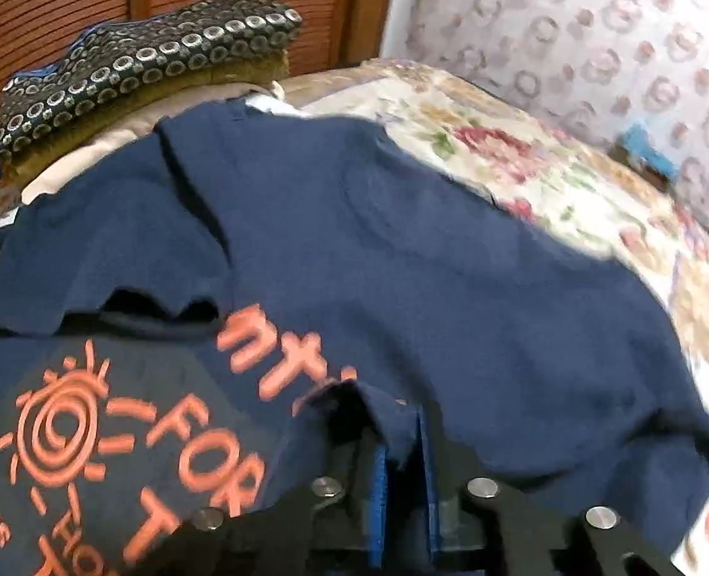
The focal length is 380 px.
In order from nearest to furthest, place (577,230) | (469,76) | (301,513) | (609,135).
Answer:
(301,513)
(577,230)
(609,135)
(469,76)

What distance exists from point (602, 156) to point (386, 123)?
70.5cm

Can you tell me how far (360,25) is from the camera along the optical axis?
3.565 feet

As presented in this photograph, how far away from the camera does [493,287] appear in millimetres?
175

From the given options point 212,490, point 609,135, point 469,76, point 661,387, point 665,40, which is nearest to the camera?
point 212,490

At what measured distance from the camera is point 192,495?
10.3 centimetres

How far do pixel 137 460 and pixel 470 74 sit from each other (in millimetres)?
2097

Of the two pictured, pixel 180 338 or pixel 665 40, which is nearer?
pixel 180 338

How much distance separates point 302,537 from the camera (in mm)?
59

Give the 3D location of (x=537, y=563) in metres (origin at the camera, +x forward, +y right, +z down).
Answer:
(0.048, 0.029, 0.046)

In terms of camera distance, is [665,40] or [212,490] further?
[665,40]

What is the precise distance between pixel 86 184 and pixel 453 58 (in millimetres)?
2046

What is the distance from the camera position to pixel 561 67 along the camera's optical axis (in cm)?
141.7

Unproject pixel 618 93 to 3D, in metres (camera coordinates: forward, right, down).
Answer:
(1.303, 1.146, -0.918)

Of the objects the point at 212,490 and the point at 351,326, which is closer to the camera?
the point at 212,490

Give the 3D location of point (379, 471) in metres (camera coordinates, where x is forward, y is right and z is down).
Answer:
(0.082, 0.005, 0.041)

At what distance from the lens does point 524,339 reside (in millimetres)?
155

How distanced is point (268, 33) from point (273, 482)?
0.914 ft

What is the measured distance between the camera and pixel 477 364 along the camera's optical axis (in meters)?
0.146

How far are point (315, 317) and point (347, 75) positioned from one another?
1.047 meters

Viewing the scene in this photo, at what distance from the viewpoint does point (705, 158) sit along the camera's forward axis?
114.0 centimetres

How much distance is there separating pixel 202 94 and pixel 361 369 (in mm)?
225

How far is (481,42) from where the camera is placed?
1.593 m
